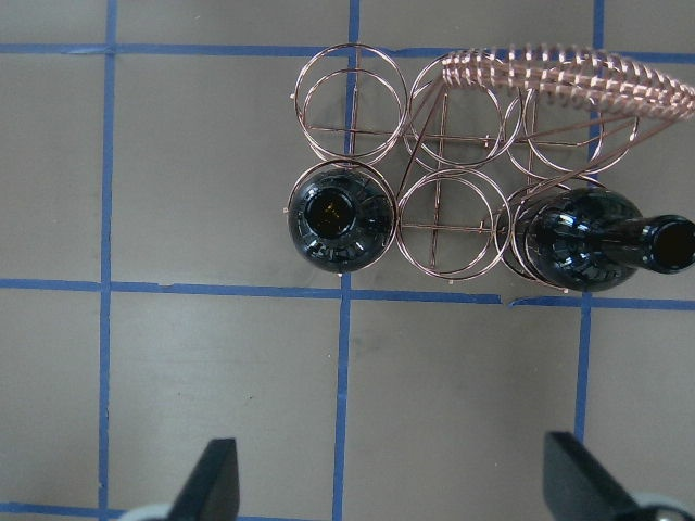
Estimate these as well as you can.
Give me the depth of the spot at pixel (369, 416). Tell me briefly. Somewhere near 50.8 cm.
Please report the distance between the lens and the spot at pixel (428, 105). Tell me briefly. Looks like 49.2 cm.
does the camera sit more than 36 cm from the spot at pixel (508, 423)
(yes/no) yes
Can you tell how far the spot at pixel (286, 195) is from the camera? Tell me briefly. About 50.1 cm from the camera.
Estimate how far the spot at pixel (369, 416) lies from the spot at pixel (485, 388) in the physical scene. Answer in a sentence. That's roughly 12.0 cm.
